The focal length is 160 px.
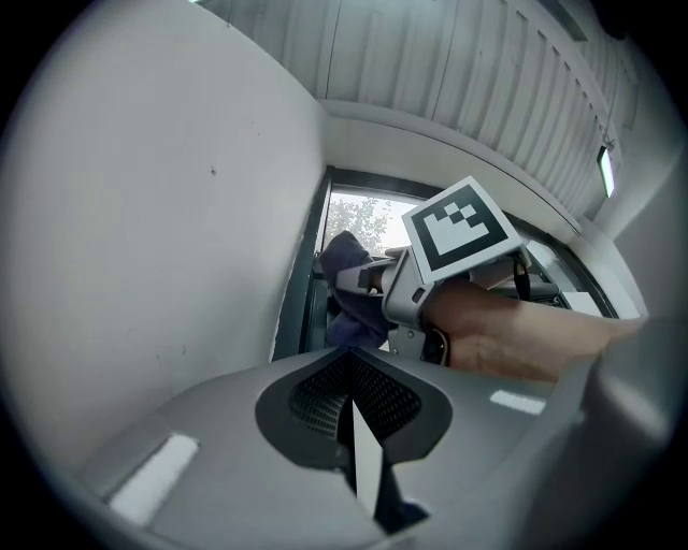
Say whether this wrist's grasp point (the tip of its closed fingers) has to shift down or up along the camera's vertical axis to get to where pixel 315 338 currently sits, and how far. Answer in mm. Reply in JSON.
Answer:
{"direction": "down", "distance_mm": 38}

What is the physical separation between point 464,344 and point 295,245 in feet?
1.001

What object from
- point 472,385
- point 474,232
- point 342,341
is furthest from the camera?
point 342,341

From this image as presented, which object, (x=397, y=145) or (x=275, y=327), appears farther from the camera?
(x=397, y=145)

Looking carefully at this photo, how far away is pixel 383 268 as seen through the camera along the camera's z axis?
0.502 feet

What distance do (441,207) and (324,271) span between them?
161 millimetres

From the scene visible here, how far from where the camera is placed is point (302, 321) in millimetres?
213

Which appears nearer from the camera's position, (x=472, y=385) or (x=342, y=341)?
(x=472, y=385)

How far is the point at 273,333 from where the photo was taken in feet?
0.664

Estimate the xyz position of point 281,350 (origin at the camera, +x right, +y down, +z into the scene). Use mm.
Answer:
(-81, 97, 183)

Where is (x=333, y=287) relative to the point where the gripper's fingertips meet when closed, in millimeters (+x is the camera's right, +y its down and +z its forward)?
(-25, -34, 103)

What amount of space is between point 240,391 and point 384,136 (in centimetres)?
108.9

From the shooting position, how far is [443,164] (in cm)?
82.5

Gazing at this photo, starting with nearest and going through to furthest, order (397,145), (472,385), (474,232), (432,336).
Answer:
(472,385) → (474,232) → (432,336) → (397,145)

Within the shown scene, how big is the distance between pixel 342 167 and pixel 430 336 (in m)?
1.011

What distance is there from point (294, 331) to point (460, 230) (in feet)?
0.687

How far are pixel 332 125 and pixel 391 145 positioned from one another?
13.68 inches

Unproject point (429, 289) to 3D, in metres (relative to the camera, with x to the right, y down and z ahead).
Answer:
(0.053, 0.011, 0.097)

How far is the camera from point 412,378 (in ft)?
0.217

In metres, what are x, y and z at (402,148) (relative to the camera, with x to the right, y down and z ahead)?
(0.325, -0.723, 0.777)

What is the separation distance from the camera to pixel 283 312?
220 mm

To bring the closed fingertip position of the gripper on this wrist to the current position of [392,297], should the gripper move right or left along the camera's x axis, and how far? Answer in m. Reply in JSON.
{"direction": "right", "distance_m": 0.027}

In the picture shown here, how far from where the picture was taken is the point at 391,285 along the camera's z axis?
0.389ft

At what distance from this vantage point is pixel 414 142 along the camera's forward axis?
746 mm

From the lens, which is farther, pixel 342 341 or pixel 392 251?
pixel 342 341

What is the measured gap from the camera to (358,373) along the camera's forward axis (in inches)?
3.67

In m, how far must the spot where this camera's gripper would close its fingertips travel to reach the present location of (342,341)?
0.070
